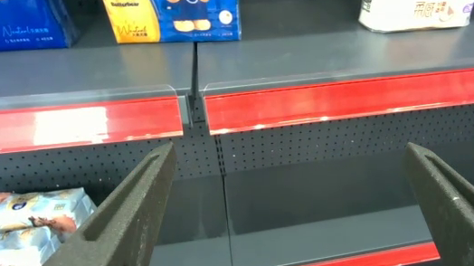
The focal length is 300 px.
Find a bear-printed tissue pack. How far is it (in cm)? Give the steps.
Location: (149, 19)
Edge pixels: (110, 20), (239, 20)
Apparent size = 239 - 110 = 129 px
True size: about 15.7 cm
Depth = focal length * true size / apparent size = 300 * 15.7 / 129 = 36.5 cm
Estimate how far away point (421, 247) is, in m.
0.639
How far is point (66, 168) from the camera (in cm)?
70.1
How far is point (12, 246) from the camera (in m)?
0.558
